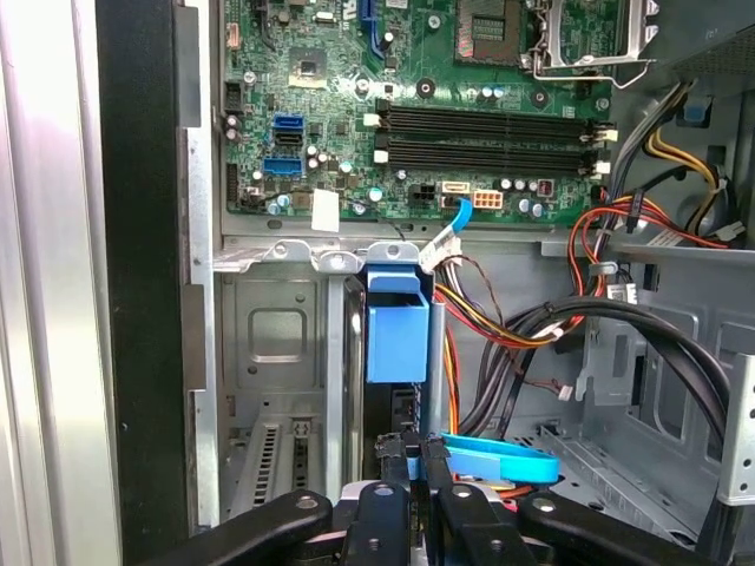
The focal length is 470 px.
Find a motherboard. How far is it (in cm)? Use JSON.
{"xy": [405, 106], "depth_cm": 28.9}
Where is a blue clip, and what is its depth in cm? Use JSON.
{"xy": [493, 460], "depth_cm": 16.2}
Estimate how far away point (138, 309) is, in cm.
13.1
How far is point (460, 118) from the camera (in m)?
0.292
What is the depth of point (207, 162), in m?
0.135
